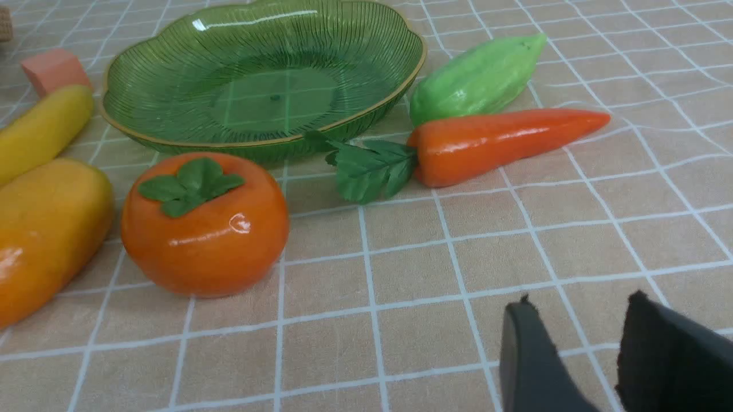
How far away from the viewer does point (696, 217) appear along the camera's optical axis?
0.29 metres

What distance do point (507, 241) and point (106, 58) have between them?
1.460 feet

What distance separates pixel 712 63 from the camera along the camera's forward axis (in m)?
0.42

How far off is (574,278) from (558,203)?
0.06 meters

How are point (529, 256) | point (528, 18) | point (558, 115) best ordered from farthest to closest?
point (528, 18) > point (558, 115) > point (529, 256)

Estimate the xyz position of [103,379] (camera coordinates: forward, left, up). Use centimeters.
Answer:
(24.9, 13.1, -7.9)

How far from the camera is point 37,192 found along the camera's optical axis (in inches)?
10.89

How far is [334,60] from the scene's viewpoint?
0.47m

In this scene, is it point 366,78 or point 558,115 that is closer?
point 558,115

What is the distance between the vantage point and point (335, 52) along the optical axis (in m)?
0.47

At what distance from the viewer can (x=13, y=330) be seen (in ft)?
0.90

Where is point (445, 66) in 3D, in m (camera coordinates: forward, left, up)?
(0.366, -0.048, 0.105)

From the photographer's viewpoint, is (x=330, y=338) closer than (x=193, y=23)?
Yes

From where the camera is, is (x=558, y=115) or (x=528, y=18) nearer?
(x=558, y=115)

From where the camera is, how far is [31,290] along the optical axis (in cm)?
26.2

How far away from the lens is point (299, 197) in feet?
1.10

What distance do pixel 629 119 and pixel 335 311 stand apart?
0.25 metres

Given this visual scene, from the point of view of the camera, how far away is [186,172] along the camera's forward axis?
272mm

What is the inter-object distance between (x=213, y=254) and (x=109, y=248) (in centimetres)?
10.9

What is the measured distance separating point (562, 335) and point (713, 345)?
163 millimetres

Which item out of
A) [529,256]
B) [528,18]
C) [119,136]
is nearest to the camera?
[529,256]

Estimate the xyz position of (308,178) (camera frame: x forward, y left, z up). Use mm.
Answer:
(350, 47, 25)

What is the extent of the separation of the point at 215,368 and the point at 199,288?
0.04 metres
